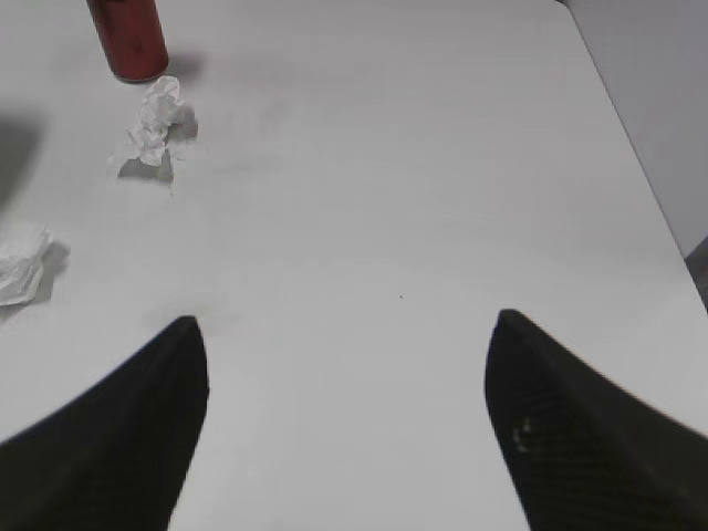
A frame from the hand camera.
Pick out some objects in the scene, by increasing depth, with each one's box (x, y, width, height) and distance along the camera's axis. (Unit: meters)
1. crumpled white tissue: [0, 223, 51, 83], 0.366 m
2. crumpled white tissue: [125, 76, 69, 90], 0.450 m
3. red can: [87, 0, 81, 82], 0.477 m

